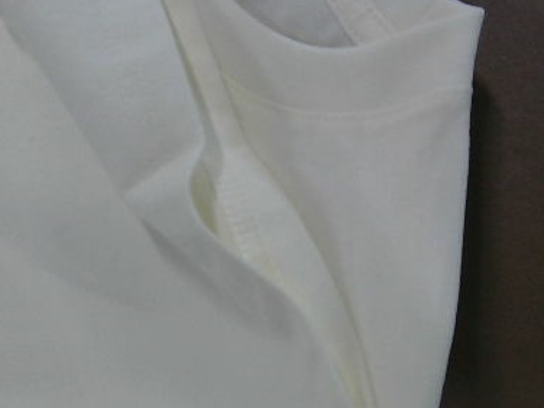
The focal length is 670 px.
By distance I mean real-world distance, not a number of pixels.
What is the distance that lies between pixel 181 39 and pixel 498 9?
103 millimetres

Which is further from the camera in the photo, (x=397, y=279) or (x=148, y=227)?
(x=148, y=227)

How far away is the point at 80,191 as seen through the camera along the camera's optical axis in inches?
9.82

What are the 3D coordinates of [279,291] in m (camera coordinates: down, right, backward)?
(0.025, 0.002, -0.193)

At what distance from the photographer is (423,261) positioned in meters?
0.176

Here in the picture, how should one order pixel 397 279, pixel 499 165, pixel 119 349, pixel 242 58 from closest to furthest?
pixel 397 279 → pixel 499 165 → pixel 242 58 → pixel 119 349

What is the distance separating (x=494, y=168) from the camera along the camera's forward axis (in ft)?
0.642

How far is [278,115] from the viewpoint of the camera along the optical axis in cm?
21.1

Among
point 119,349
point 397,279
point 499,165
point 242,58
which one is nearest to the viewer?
point 397,279

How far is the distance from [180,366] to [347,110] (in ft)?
0.344

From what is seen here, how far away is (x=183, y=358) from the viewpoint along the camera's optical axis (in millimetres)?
231

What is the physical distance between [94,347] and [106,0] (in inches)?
4.87

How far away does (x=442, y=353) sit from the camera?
16.4cm

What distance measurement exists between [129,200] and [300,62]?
0.076 meters

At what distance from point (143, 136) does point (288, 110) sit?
50mm

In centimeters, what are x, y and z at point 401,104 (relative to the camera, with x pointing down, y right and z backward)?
(-2.9, 3.8, -19.5)

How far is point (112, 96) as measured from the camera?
0.230m

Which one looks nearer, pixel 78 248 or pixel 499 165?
pixel 499 165

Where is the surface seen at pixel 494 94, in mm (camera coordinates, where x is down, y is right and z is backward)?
(-33, 67, -196)

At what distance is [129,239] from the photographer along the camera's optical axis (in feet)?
0.784

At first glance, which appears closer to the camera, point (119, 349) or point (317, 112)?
point (317, 112)

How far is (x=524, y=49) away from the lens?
0.634 feet

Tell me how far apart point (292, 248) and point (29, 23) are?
0.444 feet
